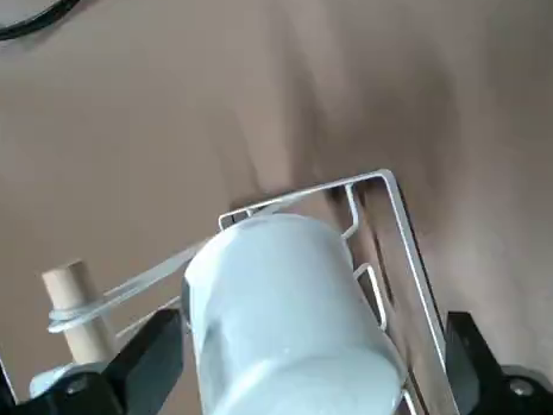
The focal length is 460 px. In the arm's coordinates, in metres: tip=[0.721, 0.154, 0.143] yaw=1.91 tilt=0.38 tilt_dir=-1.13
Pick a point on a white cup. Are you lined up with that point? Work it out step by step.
White cup: pixel (300, 370)
Going straight down, the gripper lands at: (316, 319)
Error right in the image ≈ 0.006 m, ignoring height (the point only appears left of the landing spot because of the viewpoint)
Error up in the image ≈ -0.003 m
Image right, in the arm's axes = (cos(yaw), sin(yaw)) = (cos(1.91), sin(1.91)) = (-0.333, 0.943)
Image up, in the arm's axes = (-sin(yaw), cos(yaw)) = (-0.943, -0.333)
Move = error right × image right + error up × image up = 0.006 × (-0.333, 0.943) + (-0.003) × (-0.943, -0.333) = (0.001, 0.007) m
Target = tip + move = (0.721, 0.154) + (0.001, 0.007) = (0.722, 0.161) m
Length of the move = √(0.001² + 0.007²) = 0.007 m
Lined up (within 0.02 m)? 0.007 < 0.02, so yes
